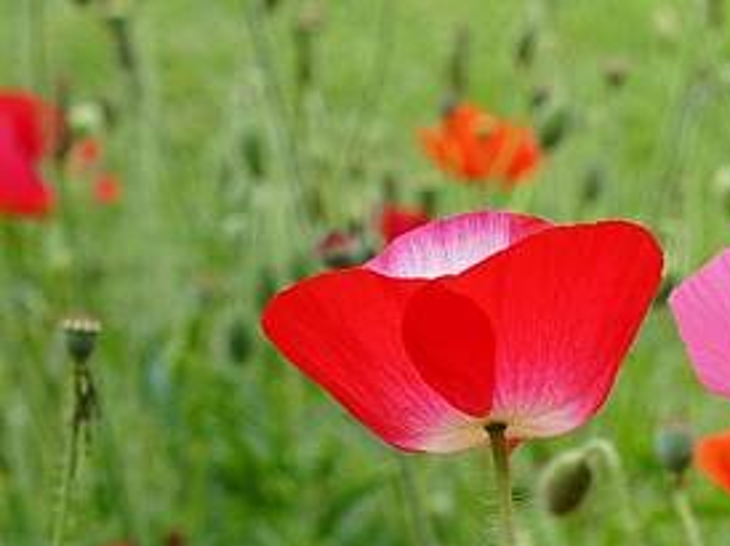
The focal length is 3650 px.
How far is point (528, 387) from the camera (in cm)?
53.2
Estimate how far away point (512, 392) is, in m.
0.532
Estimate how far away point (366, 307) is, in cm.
52.1
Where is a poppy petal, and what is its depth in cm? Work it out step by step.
Location: (366, 358)
Endpoints: (297, 283), (454, 448)
Apparent size = √((454 - 297)² + (448 - 283)²) = 228 px
Real size ≈ 3.3 cm
Depth = focal length · real size / apparent size = 3650 · 3.3 / 228 = 52.8 cm
